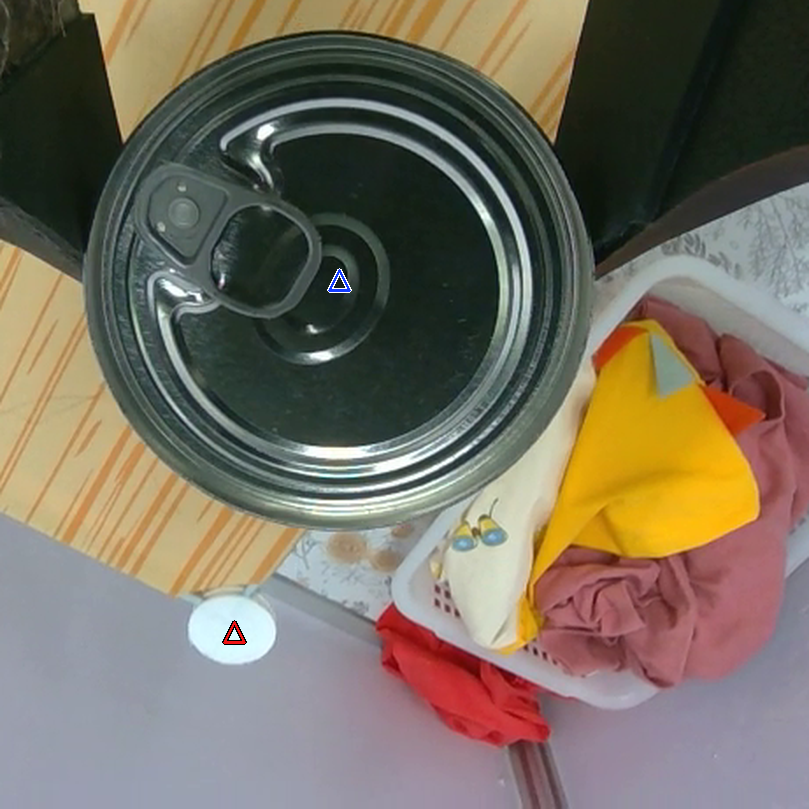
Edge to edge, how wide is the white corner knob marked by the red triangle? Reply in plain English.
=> The physical width of the white corner knob marked by the red triangle comes out to 3.5 centimeters.
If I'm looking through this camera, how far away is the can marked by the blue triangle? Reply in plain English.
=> From the viewpoint of this photo, the can marked by the blue triangle is 12.0 centimeters away.
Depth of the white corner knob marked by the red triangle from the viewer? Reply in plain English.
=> The white corner knob marked by the red triangle appears at a camera distance of 27.8 centimeters.
